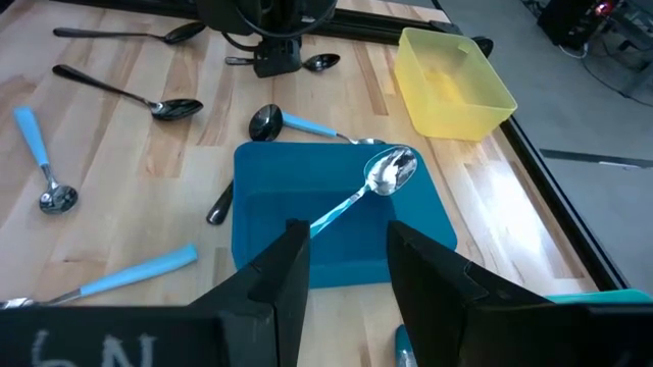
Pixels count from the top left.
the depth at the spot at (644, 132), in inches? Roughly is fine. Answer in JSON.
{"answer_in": 89}
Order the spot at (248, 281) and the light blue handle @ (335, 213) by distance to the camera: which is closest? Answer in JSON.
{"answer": "spot at (248, 281)"}
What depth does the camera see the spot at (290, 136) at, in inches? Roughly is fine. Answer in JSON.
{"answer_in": 16}
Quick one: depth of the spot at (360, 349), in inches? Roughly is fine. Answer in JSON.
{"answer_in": 11}
